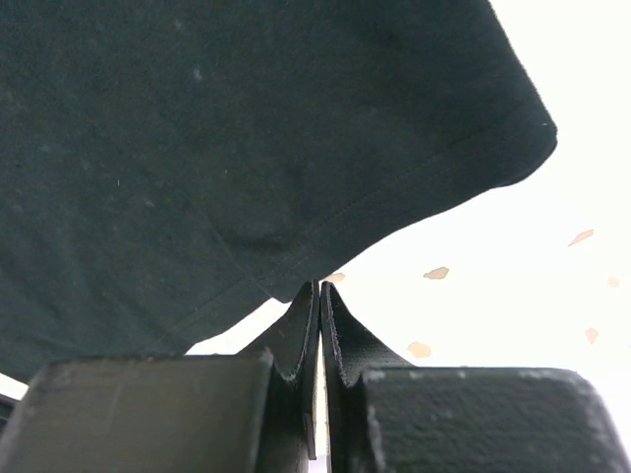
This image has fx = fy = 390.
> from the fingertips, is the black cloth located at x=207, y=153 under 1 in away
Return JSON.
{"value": false}
